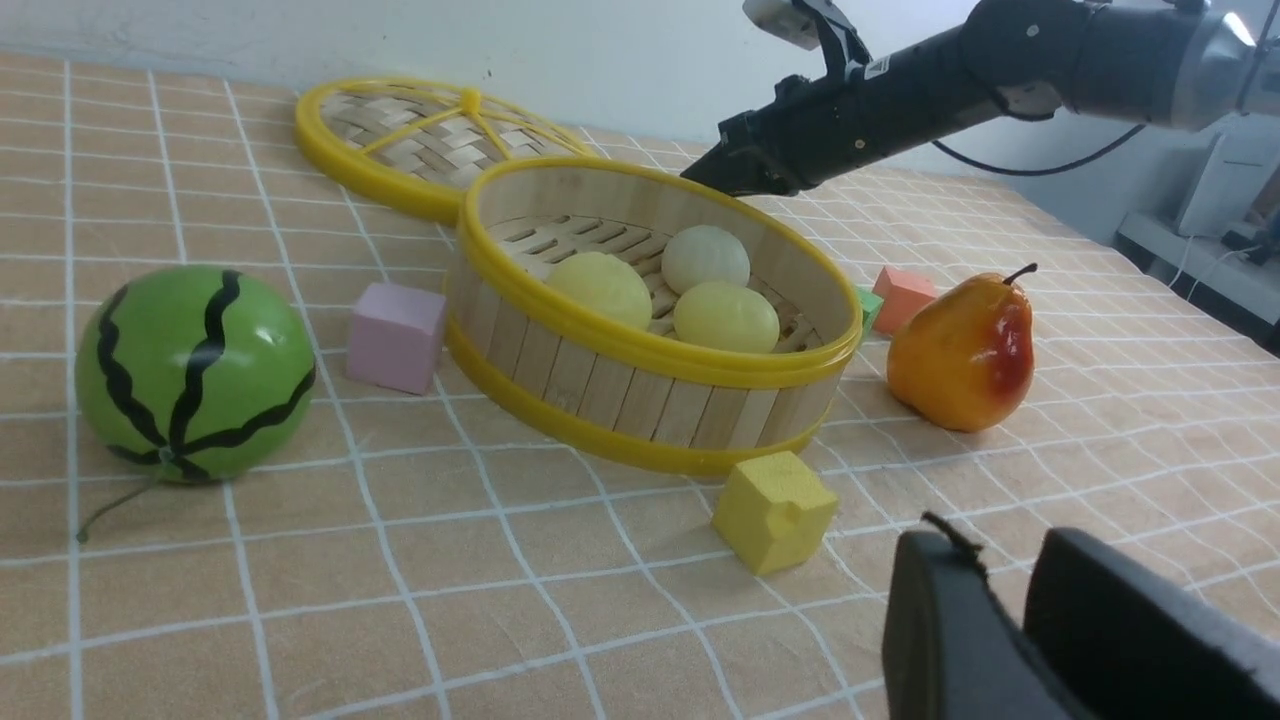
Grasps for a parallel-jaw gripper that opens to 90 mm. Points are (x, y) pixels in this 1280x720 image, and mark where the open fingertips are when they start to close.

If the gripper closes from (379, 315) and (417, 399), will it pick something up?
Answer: Yes

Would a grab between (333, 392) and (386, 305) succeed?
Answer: Yes

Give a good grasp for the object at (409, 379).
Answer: [[335, 312], [421, 411]]

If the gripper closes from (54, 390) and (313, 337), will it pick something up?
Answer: Yes

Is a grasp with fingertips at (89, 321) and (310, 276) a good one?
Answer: No

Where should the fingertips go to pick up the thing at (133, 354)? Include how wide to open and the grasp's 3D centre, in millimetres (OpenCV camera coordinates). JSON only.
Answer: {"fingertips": [[57, 395], [318, 341]], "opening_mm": 90, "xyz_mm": [-156, -2, 319]}

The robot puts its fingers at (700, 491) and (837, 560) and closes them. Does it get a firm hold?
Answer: Yes

